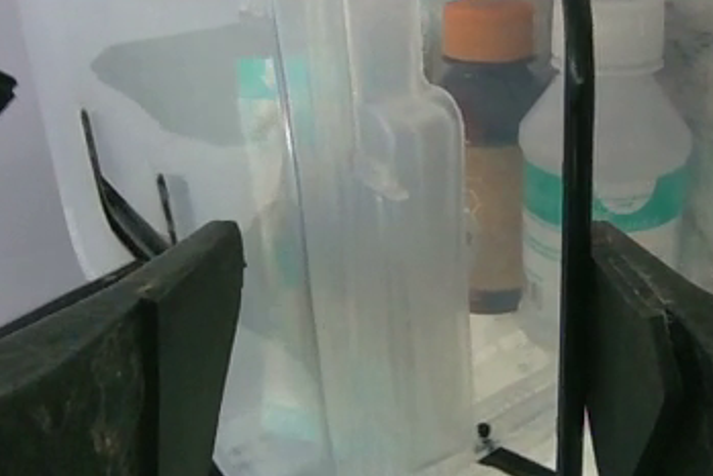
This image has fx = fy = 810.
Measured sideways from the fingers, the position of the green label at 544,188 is 3.5 cm to the right.
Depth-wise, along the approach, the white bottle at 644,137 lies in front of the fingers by 5.1 cm.
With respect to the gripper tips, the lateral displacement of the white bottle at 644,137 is 6.1 cm to the right.
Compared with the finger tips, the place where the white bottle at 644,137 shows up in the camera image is higher.
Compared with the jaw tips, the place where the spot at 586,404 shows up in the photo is lower.
